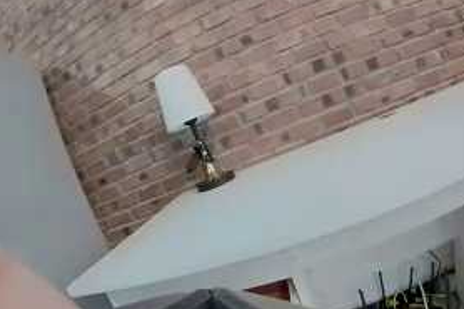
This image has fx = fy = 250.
**Question:** how wide would u say the white shade located at (184, 104) is
**Answer:** 0.127 m

**Question:** Tell me the distance from the viewpoint to the white shade located at (184, 104).
**Answer:** 0.726 m

